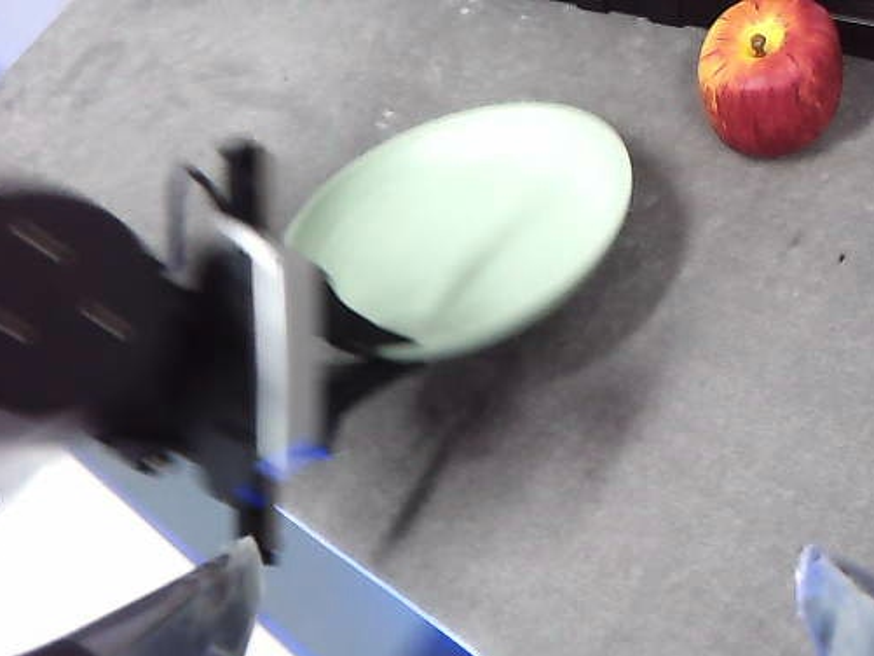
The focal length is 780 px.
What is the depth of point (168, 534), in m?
0.450
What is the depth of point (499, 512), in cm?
38.6
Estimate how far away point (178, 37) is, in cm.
65.9
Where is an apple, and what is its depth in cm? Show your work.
Position in the image: (770, 74)
Edge pixels: (698, 79), (841, 79)
Apparent size = 841 - 698 = 143 px
Actual size ≈ 6.6 cm
Depth = focal length × actual size / apparent size = 780 × 6.6 / 143 = 36.0 cm
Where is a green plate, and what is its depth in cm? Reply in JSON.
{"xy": [471, 217], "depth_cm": 46.1}
